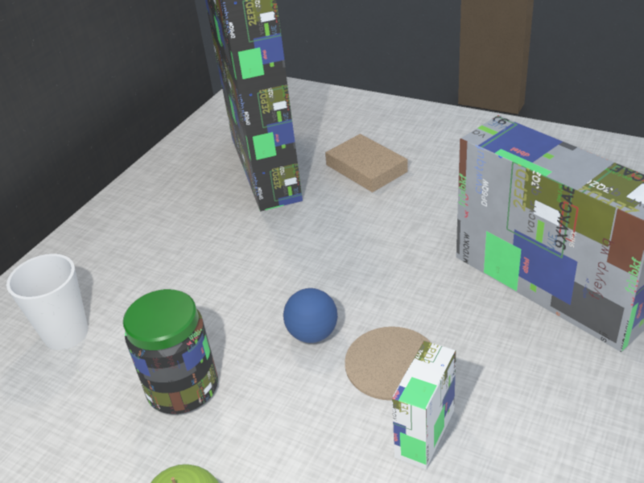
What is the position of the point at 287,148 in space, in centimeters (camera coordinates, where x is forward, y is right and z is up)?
(91.8, -4.1, 11.3)

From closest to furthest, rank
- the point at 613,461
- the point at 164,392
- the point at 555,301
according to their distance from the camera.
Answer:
the point at 613,461 → the point at 164,392 → the point at 555,301

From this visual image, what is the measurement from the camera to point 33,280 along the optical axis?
80.0cm

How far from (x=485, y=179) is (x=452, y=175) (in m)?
0.226

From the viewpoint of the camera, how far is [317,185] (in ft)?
3.272

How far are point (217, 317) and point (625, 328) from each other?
415 millimetres

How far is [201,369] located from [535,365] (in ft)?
1.051

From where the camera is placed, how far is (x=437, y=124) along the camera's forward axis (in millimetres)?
1087

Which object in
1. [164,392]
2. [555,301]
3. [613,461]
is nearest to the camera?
[613,461]

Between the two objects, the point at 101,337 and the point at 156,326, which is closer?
the point at 156,326

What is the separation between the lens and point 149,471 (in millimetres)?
680

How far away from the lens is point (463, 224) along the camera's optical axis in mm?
825

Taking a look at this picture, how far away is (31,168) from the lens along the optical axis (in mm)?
1028

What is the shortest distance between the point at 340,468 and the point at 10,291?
1.219ft

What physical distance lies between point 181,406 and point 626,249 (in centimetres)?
43.0

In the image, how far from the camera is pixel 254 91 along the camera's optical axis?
2.822ft

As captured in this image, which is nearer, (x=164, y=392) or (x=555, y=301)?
(x=164, y=392)

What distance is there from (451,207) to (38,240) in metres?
0.577

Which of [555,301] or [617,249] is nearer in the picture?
[617,249]

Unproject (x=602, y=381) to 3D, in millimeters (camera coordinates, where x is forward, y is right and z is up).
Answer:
(712, 264, -131)

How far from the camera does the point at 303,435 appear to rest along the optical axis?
0.695m

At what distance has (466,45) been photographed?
269.1 centimetres

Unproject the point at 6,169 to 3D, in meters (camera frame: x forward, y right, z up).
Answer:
(0.989, -0.413, 0.094)
